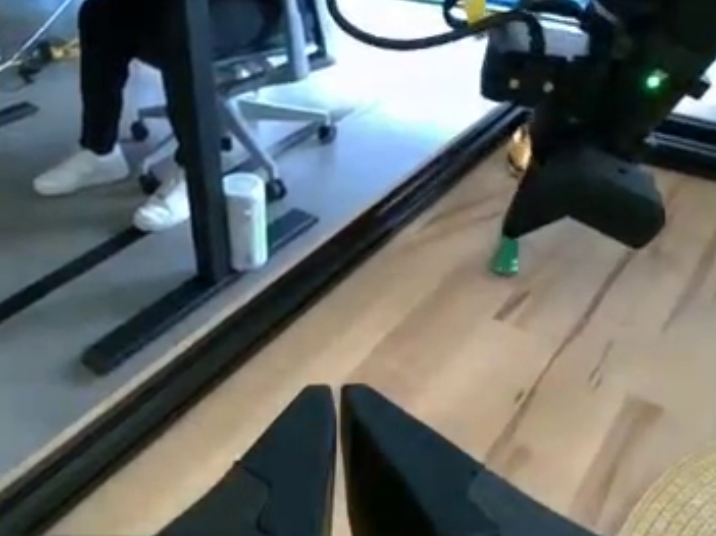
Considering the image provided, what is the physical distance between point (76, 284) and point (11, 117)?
3.842ft

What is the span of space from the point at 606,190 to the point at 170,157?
5.945 feet

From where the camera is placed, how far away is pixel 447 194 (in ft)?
1.812

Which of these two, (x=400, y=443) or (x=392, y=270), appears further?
(x=392, y=270)

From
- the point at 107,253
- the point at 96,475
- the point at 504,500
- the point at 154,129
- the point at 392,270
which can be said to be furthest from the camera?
the point at 154,129

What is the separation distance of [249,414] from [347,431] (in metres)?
0.270

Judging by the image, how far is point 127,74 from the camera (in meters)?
1.800

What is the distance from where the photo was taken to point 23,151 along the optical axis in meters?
2.152

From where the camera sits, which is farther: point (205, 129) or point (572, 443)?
point (205, 129)

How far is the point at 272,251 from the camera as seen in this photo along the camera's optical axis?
1.726 meters

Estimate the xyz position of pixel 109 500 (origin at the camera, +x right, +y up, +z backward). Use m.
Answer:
(-0.120, -0.112, -0.302)

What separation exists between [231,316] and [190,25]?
98.3 cm

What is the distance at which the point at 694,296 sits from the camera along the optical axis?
454mm

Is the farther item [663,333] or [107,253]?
[107,253]

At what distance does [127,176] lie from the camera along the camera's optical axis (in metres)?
1.994

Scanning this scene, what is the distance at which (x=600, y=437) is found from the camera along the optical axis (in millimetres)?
354

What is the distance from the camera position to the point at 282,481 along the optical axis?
0.069 metres

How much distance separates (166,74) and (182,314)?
52.7 centimetres

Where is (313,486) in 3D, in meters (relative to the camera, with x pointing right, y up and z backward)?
(-0.005, -0.023, -0.069)

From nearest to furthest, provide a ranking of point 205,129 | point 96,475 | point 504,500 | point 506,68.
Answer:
point 504,500 → point 96,475 → point 506,68 → point 205,129

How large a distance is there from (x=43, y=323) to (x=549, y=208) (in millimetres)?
1336

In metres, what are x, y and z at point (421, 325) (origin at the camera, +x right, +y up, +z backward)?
(0.038, -0.036, -0.421)

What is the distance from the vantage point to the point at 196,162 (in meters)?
1.386
